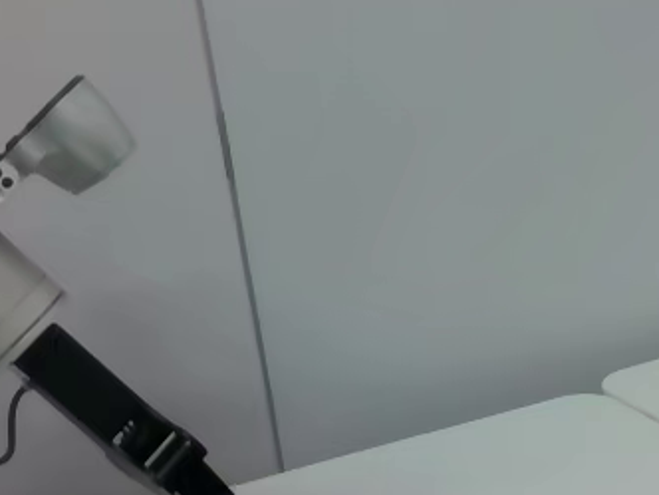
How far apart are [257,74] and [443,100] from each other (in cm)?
13.0

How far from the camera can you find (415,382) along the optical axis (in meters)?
0.868

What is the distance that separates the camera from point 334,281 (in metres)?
0.841

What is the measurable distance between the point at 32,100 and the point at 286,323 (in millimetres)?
222

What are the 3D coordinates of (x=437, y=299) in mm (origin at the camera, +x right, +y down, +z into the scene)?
(77, 37, 858)

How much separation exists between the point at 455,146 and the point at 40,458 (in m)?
0.346

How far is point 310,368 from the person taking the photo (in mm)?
851

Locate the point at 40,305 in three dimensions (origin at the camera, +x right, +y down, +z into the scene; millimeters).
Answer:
(-121, 24, 522)

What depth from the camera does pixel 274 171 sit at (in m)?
0.815

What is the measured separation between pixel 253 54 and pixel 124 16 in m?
0.084

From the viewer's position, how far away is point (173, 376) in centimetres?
83.3

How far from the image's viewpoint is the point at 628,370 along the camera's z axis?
84.6 centimetres

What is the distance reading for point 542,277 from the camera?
870 millimetres

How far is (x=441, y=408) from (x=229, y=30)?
1.016ft

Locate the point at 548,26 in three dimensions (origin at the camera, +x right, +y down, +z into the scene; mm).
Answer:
(153, -154, 829)

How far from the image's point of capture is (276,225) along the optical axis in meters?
0.824

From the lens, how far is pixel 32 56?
2.515ft

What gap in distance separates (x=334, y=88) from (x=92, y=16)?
160 millimetres
